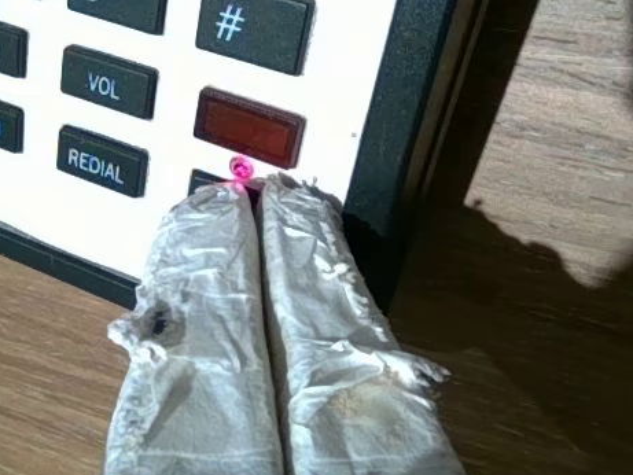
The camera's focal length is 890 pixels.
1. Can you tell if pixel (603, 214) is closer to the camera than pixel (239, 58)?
No
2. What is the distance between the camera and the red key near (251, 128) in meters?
I'd say 0.115m.
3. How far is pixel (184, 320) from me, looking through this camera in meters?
That's 0.096m.
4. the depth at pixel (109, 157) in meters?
Roughly 0.124m.
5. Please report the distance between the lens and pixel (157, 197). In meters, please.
About 0.125m from the camera.
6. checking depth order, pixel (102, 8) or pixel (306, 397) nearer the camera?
Pixel (306, 397) sits closer.
